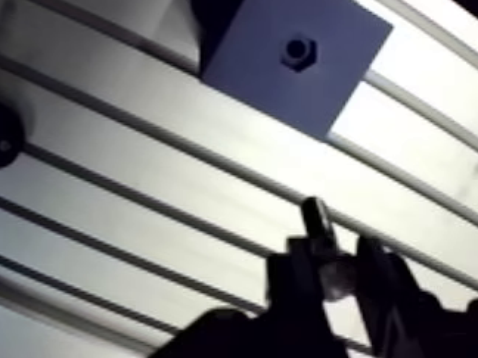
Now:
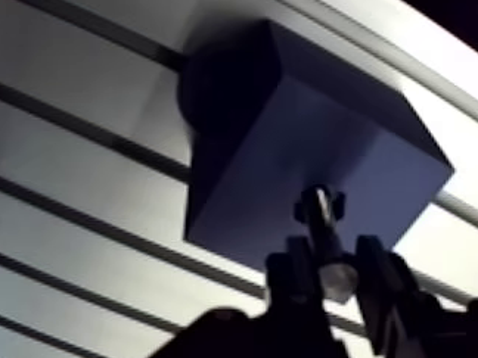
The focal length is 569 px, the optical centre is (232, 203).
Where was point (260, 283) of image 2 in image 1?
[253, 168]
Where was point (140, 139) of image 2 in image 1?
[161, 40]
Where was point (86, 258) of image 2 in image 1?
[110, 147]
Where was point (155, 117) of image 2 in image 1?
[172, 23]
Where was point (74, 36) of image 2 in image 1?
out of view
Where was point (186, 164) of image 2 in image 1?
[196, 60]
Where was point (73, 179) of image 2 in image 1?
[105, 74]
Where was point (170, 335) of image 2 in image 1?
[177, 222]
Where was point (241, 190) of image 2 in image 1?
[242, 41]
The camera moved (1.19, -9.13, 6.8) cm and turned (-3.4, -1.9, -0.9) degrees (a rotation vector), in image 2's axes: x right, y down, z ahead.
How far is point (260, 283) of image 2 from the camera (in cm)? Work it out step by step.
In image 1: (253, 168)
Lens distortion: small
Corrected for the turn = (253, 168) rotated by (3.4, 1.9, 0.9) degrees = (273, 134)
Parallax in y = 134 - 283 = -149 px
Pixels from centre = 134 - 203 = -69 px
Depth = (focal length · move down - pixels from centre · move ahead) / parallax = (569 · (-9.13) - (-69) · 6.8) / (-149) = (-5194.97 - (-469.2)) / (-149) = -4725.77 / (-149) = 31.7 cm
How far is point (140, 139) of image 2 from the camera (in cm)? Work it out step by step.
In image 1: (161, 40)
Lens distortion: too large to triangulate
Depth by eye ≈ 26.5 cm
